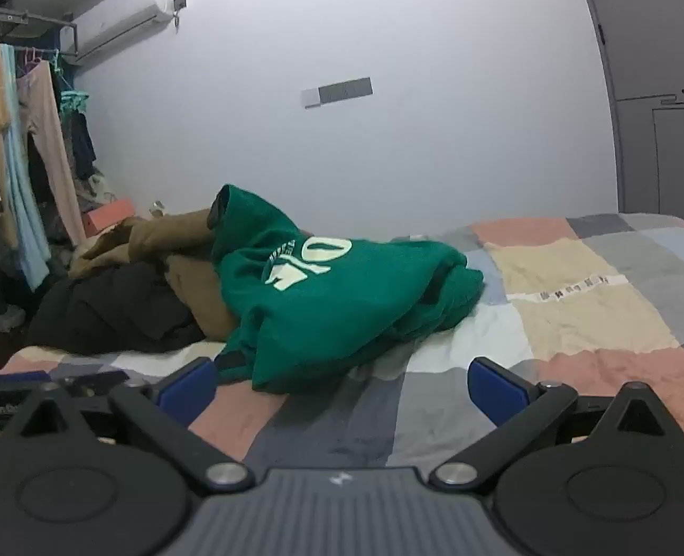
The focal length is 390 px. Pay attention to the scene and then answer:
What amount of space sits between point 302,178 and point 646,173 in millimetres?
1706

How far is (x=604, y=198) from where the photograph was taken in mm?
1794

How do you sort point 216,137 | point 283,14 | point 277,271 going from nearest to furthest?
point 277,271, point 283,14, point 216,137

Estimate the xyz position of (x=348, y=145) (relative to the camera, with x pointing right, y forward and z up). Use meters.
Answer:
(0.033, 1.891, 0.657)

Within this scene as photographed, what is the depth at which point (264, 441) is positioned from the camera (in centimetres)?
41.3

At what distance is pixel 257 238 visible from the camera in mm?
742

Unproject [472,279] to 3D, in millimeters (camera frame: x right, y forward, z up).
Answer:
(205, 600, -3)

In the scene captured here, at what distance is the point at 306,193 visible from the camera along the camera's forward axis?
1.991 meters

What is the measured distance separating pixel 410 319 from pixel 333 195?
153.9 cm

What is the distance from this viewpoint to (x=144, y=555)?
3.6 cm

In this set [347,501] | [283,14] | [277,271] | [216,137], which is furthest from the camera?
[216,137]

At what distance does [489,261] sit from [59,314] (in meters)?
0.962

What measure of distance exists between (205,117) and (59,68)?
934mm

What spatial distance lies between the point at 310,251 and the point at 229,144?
1546mm

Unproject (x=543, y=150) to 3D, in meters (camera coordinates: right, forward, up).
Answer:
(1.034, 1.778, 0.649)

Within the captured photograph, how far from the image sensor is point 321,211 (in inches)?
79.24

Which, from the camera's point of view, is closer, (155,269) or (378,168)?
(155,269)

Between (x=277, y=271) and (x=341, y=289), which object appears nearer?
(x=341, y=289)

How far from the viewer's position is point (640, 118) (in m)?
1.323

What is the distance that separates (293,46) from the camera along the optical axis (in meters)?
1.748

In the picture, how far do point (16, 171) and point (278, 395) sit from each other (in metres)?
1.592

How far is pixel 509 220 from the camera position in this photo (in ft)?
3.055

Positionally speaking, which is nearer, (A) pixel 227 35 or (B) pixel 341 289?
(B) pixel 341 289
